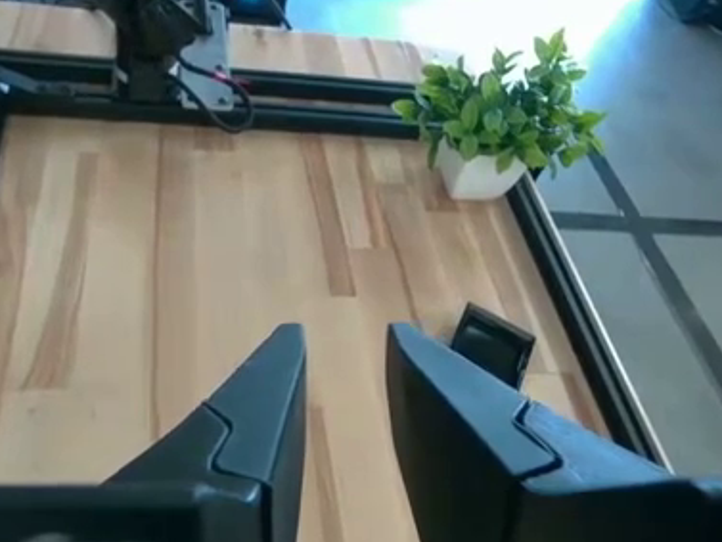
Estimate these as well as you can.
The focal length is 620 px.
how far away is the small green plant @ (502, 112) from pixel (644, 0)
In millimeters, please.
about 3230 millimeters
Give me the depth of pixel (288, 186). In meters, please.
about 0.582 meters
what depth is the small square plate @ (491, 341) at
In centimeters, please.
about 52.3 centimeters
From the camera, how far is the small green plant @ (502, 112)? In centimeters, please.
about 53.1 centimeters
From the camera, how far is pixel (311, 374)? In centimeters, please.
about 47.0 centimeters
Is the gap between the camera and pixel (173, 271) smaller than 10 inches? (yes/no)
no
